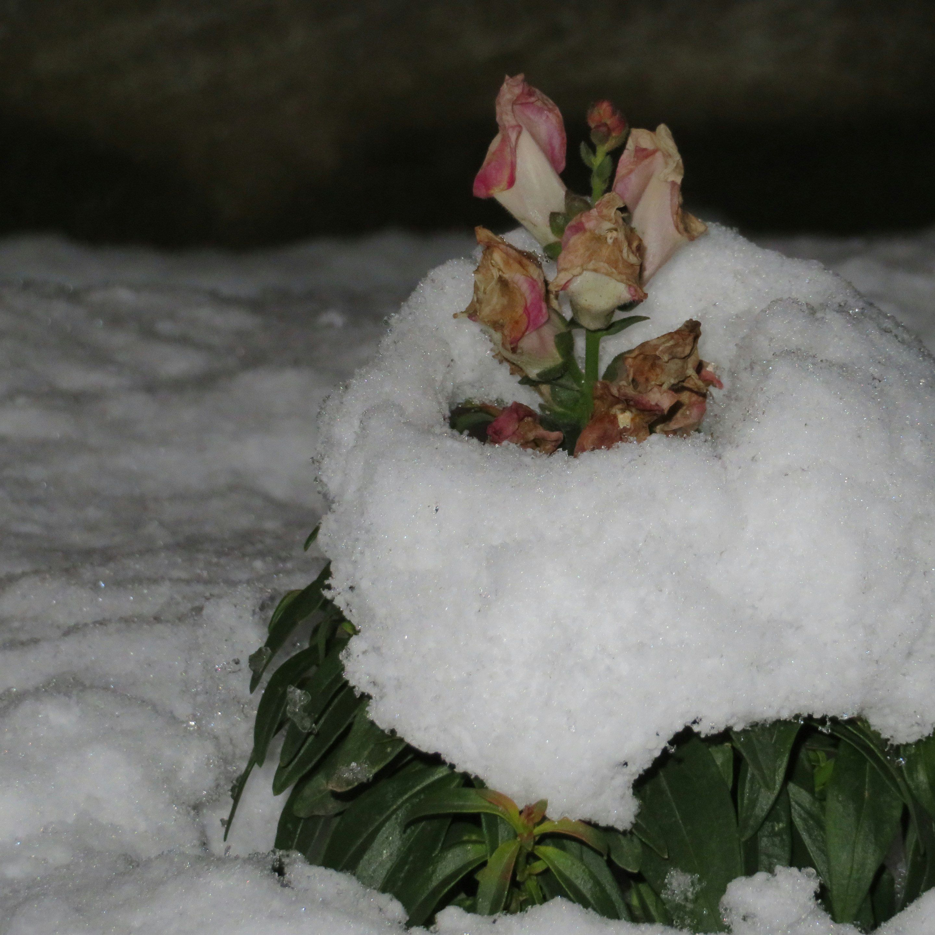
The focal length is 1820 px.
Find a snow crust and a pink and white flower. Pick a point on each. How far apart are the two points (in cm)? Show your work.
Snow crust: at (678, 542), depth ≈ 36.5 cm
Pink and white flower: at (526, 158), depth ≈ 38.8 cm
Offset in the image plane ≈ 8.7 cm
Depth offset = 38.8 − 36.5 = 2.3 cm
Distance = √(offset in the image plane² + depth offset²) = √(8.7² + 2.3²) = 9.0 cm
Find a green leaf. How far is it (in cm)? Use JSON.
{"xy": [857, 829], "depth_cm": 37.6}
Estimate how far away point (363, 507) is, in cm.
38.1
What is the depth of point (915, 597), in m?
0.37
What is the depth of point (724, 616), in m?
0.36
